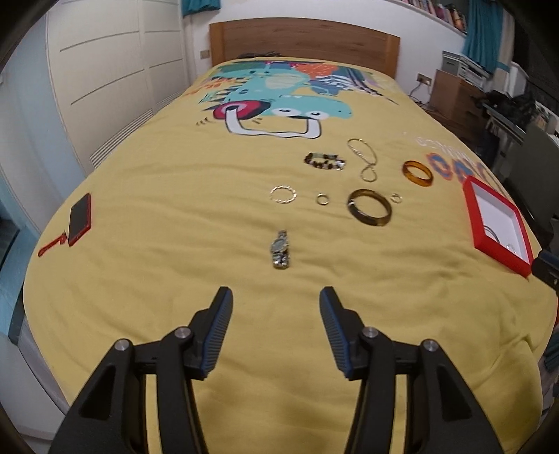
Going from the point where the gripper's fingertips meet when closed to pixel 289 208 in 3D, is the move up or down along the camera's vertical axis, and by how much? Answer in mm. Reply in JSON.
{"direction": "up", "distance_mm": 75}

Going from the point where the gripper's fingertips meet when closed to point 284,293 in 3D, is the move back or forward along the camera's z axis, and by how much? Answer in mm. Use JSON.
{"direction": "forward", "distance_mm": 106}

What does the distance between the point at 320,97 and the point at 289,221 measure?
0.69 meters

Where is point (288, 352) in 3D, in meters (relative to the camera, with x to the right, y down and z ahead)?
(0.011, 0.118, 0.195)

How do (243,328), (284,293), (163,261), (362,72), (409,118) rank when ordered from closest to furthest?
(243,328) < (284,293) < (163,261) < (409,118) < (362,72)

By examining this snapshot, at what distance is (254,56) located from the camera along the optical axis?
48.64 inches

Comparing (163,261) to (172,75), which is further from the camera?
(172,75)

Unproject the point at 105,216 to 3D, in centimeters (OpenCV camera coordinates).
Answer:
(-34.2, -3.9, 32.8)

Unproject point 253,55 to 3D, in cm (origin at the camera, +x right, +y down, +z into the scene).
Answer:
(-18.3, -141.8, 123.5)

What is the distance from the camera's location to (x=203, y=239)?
28.4 cm

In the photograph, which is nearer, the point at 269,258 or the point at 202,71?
the point at 269,258

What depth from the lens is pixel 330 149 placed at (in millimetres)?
419

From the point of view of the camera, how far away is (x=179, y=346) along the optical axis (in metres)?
0.07

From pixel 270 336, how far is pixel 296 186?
0.767ft

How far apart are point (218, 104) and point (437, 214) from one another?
74.9 cm

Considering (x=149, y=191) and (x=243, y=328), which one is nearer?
(x=243, y=328)

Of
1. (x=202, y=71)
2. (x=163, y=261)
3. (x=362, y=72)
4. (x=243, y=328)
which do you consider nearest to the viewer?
(x=243, y=328)

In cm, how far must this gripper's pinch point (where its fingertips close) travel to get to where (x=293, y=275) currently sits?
12.4

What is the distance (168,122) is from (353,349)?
79.8 cm

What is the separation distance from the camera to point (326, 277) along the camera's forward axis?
0.25 m

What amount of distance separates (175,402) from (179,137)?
1.975 ft

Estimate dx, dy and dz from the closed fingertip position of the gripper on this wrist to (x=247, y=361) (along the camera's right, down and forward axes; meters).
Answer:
(-0.029, 0.092, 0.058)

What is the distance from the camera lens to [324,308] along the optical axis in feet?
0.35

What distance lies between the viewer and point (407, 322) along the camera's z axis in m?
0.20

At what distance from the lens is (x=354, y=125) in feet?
1.68

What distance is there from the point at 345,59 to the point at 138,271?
6.273 ft

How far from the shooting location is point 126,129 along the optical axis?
2.937 feet
